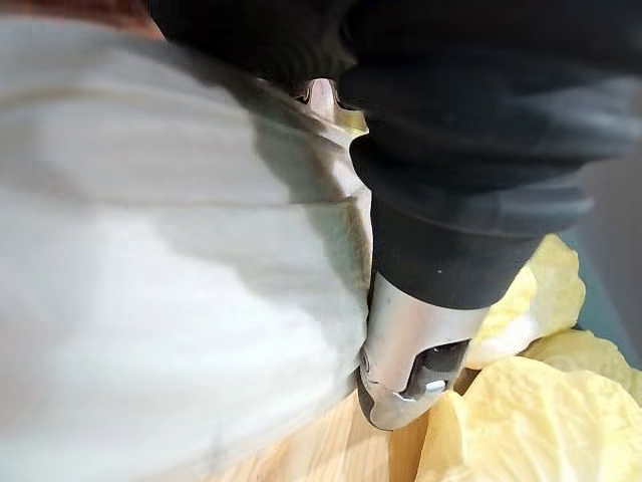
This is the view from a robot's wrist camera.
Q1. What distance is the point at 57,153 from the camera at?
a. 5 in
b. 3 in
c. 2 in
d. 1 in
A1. b. 3 in

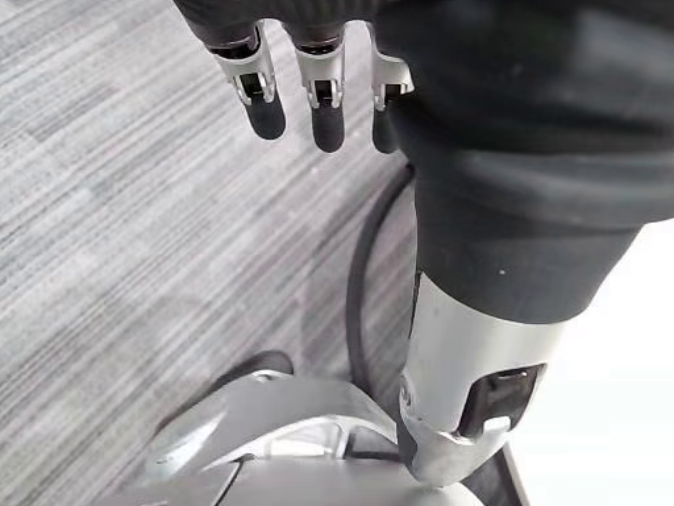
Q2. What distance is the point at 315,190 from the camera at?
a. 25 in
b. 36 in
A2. a. 25 in

